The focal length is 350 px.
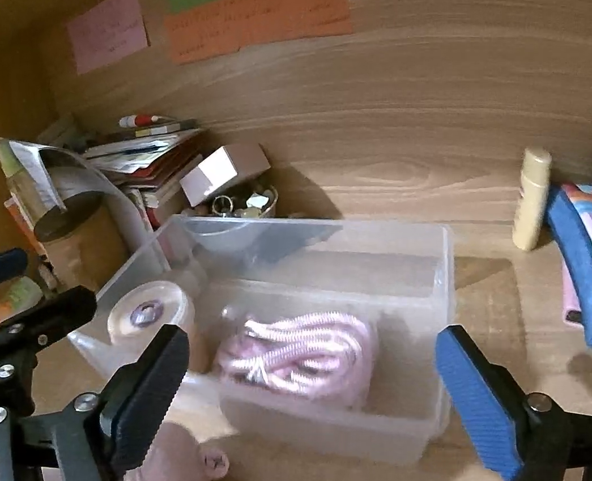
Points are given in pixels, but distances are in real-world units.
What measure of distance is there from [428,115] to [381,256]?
0.496 feet

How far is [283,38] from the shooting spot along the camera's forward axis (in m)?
0.306

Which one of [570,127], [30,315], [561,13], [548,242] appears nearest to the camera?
[30,315]

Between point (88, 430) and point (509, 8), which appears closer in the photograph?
point (88, 430)

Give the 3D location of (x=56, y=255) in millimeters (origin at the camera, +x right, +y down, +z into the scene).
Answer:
(-247, 16, 300)

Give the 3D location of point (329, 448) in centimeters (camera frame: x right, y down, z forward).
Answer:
(1.9, 12.9, 18.8)

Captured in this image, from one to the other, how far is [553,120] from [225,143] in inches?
14.35

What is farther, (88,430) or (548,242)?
(548,242)

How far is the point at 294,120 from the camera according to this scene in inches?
14.08

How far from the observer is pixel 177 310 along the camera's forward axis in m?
0.233

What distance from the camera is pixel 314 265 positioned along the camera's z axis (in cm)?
30.9

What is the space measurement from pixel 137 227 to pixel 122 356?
0.201 meters

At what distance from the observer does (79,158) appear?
0.911 ft

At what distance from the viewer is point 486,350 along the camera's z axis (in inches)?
8.95

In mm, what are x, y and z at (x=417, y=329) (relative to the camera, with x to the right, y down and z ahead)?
(96, 71, 262)

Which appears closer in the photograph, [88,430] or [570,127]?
[88,430]

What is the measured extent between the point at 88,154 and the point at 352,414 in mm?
391

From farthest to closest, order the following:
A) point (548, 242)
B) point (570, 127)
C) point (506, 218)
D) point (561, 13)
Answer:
point (506, 218) > point (548, 242) > point (570, 127) > point (561, 13)

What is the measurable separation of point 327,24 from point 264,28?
0.065m

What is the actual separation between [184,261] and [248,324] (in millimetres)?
123

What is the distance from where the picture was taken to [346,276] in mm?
304

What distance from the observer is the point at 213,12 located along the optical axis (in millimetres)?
305

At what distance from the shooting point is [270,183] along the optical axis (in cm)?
40.8
